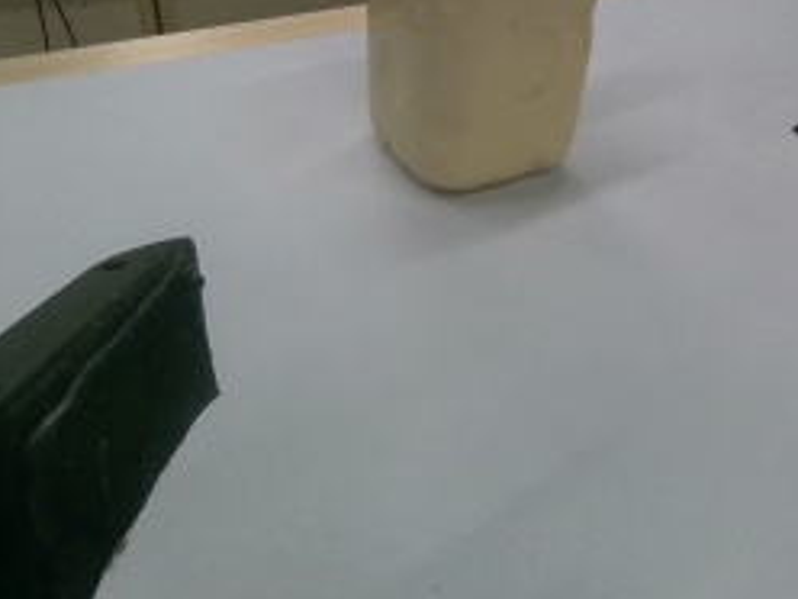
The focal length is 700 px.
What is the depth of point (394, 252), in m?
0.277
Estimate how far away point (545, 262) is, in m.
0.279
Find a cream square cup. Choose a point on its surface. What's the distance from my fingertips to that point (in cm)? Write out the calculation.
Where the fingertips would meet: at (520, 265), depth ≈ 11.4 cm
Cream square cup: at (487, 37), depth ≈ 26.5 cm
Ahead = object depth − fingertip depth = 26.5 − 11.4 = 15.1 cm
Right of the fingertips ≈ 0.0 cm
Down from the fingertips ≈ -7.7 cm
Total distance = √(ahead² + right² + down²) = √(15.1² + 0.0² + (-7.7)²) = 16.9 cm
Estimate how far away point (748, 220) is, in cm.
31.4
